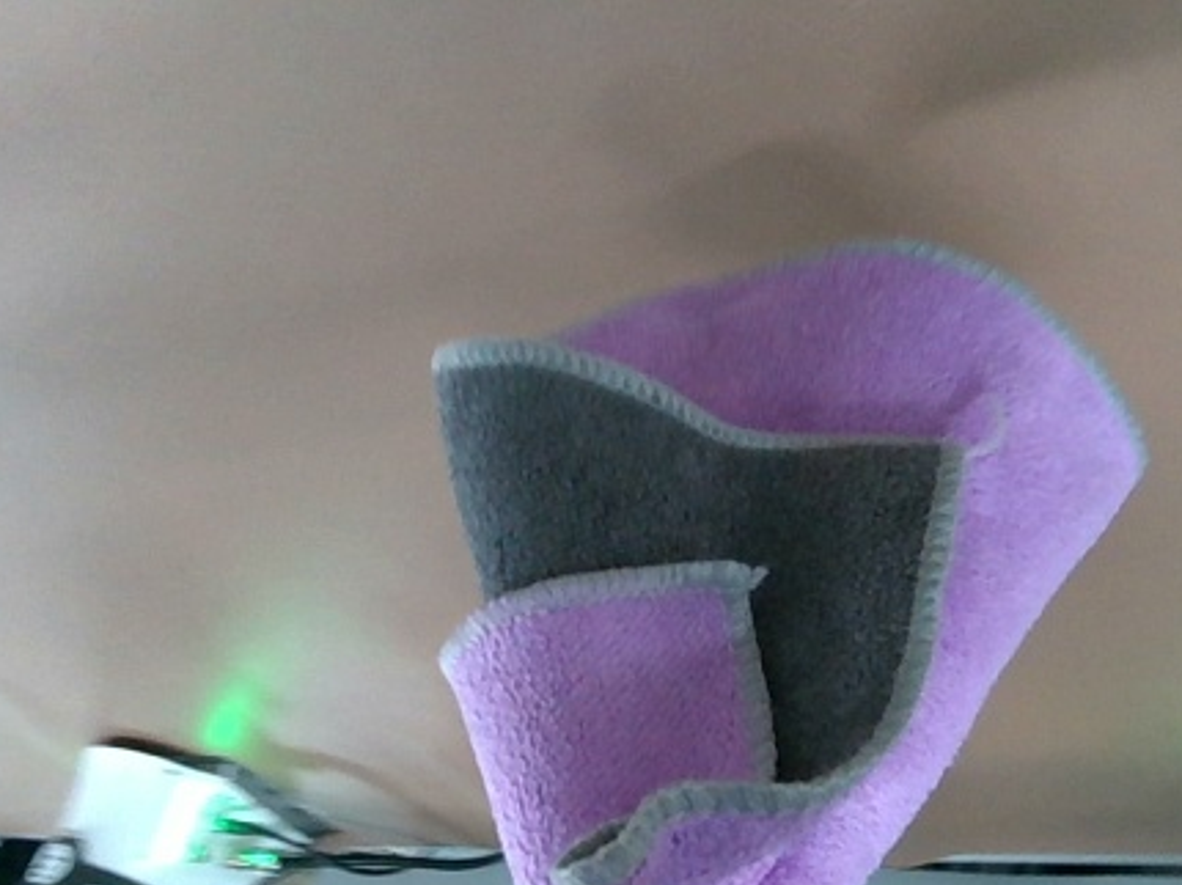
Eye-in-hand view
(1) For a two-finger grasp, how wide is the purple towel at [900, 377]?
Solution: 11.2 centimeters
